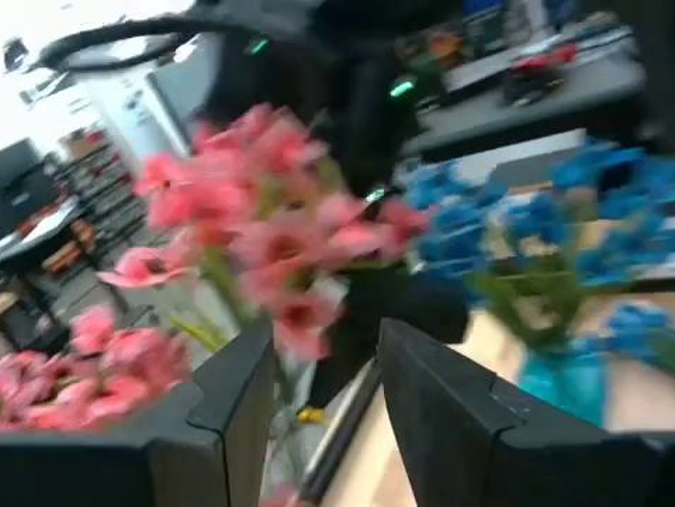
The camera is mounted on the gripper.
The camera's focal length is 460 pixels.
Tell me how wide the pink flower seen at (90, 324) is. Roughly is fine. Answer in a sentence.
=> The pink flower seen at (90, 324) is approximately 1 inch in width.
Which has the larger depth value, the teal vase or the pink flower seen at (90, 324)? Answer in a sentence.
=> Of the teal vase and the pink flower seen at (90, 324), the more distant from the viewpoint is the teal vase.
